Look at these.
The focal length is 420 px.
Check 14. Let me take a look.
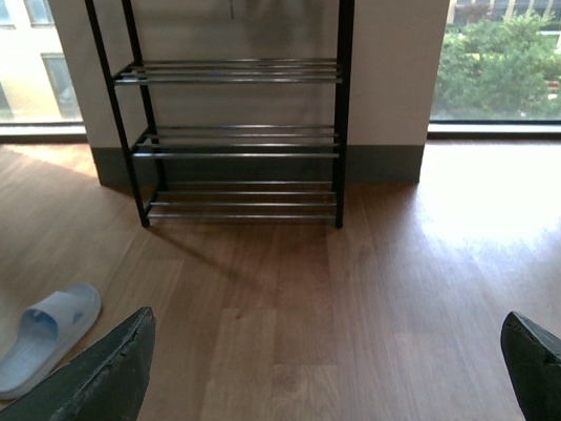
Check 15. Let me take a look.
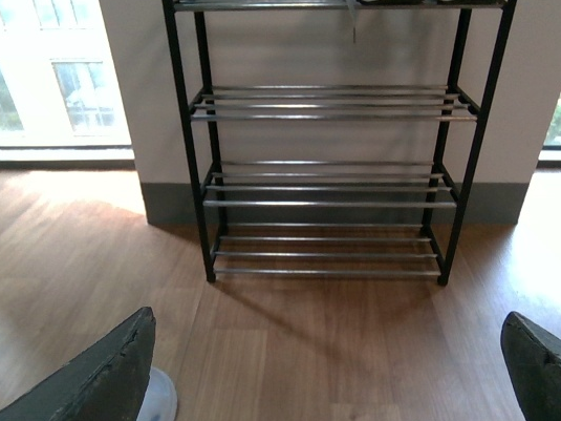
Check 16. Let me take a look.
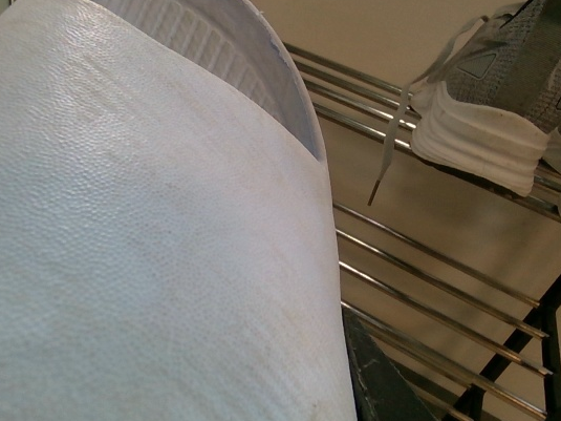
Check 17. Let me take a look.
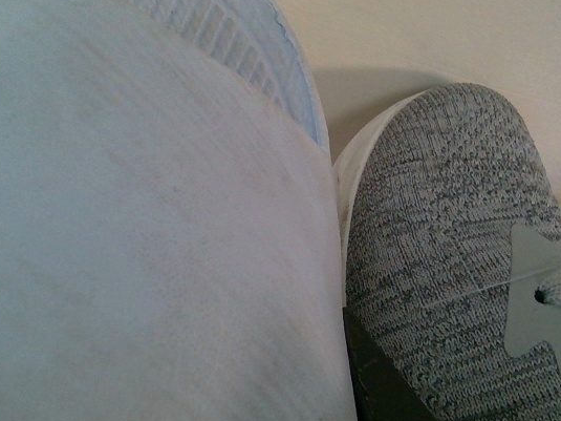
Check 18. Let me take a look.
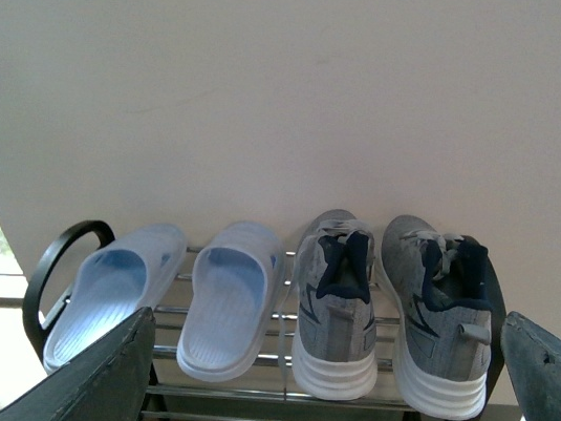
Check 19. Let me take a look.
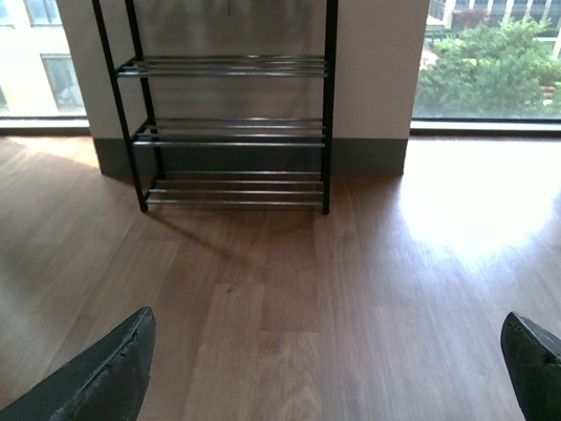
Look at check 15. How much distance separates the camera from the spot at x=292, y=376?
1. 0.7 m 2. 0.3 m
1.
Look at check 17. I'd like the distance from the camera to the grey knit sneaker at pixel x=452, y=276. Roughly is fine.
0.1 m
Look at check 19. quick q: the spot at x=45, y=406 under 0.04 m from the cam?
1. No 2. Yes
1.
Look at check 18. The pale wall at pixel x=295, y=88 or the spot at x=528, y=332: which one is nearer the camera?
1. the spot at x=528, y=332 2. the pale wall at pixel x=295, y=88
1.
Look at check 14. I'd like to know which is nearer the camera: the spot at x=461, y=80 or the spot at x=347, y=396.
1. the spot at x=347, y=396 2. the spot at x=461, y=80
1.
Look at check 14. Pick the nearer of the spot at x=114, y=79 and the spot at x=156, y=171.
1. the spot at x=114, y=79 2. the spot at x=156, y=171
1.
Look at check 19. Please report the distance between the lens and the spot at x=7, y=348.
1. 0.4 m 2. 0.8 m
2.
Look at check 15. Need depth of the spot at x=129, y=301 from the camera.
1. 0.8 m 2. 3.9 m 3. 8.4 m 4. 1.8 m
1.
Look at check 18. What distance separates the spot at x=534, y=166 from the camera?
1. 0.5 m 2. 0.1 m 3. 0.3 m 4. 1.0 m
1.
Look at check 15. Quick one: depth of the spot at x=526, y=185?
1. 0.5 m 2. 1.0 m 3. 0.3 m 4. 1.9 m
2.
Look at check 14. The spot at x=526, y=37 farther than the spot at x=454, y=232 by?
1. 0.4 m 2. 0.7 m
1.
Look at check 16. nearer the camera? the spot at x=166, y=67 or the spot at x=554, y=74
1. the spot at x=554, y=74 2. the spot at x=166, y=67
2.
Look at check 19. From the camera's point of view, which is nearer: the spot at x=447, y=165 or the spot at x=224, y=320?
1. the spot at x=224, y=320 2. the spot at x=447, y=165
1.
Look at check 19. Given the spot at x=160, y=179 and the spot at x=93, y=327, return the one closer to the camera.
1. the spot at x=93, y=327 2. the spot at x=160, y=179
1.
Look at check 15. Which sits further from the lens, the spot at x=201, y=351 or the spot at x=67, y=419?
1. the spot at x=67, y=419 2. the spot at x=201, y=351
2.
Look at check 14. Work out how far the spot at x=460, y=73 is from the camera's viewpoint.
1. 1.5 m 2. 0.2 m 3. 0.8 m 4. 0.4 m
1.
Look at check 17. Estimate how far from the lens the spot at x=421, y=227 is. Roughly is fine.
0.1 m
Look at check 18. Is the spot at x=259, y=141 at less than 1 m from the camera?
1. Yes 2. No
1.
